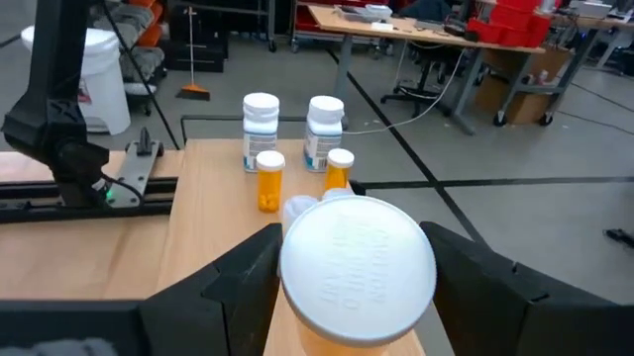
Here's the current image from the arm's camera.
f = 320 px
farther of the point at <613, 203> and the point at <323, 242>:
The point at <613, 203>
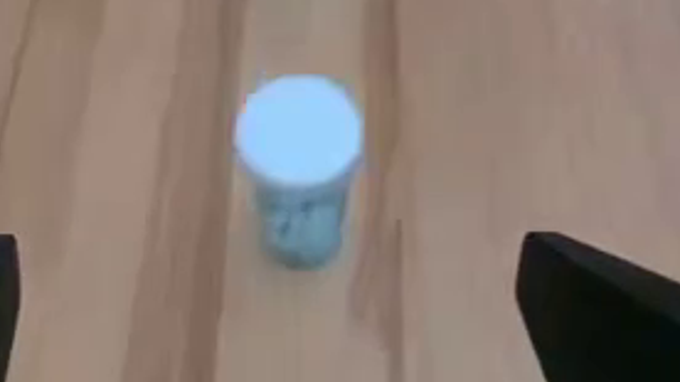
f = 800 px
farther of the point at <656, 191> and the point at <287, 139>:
The point at <656, 191>
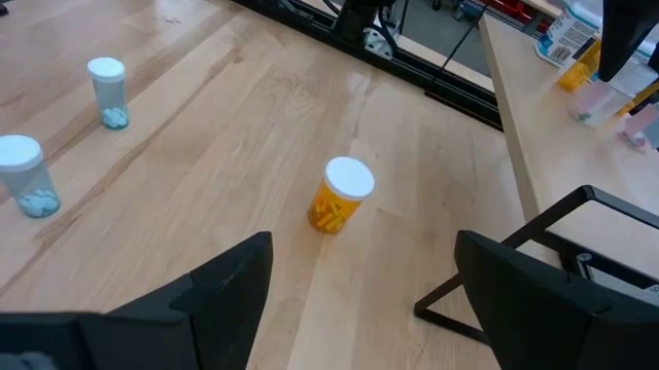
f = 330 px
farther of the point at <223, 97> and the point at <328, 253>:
The point at <223, 97>
